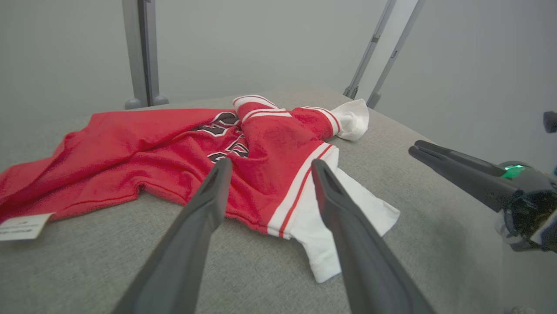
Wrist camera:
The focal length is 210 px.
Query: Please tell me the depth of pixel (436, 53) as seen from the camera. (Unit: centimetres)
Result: 95.9 centimetres or so.
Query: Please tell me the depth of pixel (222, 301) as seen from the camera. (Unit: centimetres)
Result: 13.9 centimetres or so.
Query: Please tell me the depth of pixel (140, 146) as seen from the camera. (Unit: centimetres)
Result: 21.3 centimetres or so.
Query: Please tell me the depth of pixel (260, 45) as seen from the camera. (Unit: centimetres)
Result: 70.3 centimetres or so.
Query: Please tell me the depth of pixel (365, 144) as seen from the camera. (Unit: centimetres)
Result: 36.4 centimetres or so.
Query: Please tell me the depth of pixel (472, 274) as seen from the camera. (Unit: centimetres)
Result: 21.0 centimetres or so.
